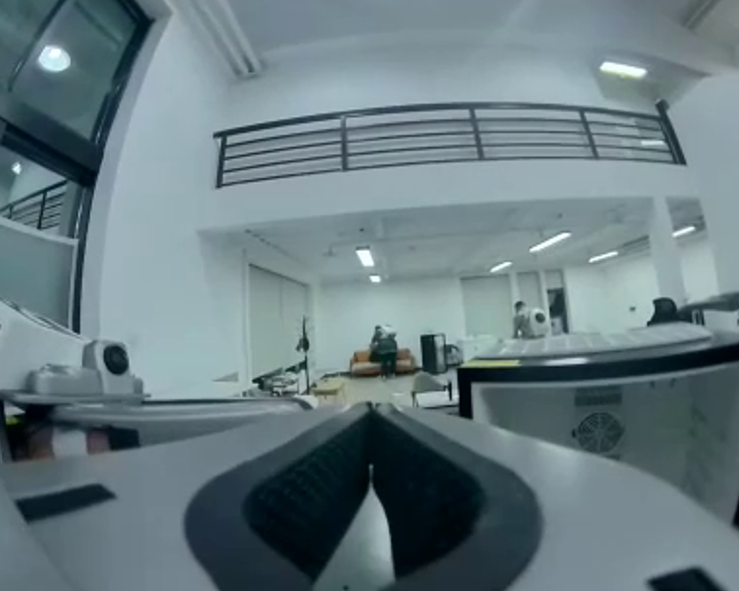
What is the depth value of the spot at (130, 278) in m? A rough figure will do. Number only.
2.1
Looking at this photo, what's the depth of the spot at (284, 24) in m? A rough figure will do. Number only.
2.8
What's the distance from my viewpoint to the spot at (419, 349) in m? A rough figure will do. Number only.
7.3
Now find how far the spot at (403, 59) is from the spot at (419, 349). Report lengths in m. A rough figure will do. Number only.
6.2
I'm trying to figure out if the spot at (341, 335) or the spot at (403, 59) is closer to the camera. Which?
spot at (403, 59)
